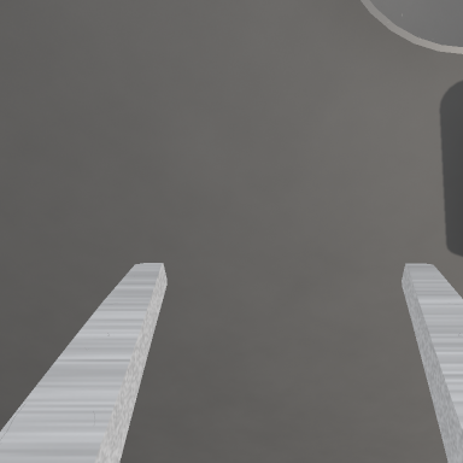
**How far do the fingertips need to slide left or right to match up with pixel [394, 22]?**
Right by 5.0 centimeters

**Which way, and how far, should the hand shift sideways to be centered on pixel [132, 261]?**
Left by 11.3 centimeters

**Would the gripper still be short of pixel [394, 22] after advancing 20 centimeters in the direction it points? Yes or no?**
No

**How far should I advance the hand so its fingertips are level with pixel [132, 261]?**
14.7 centimeters

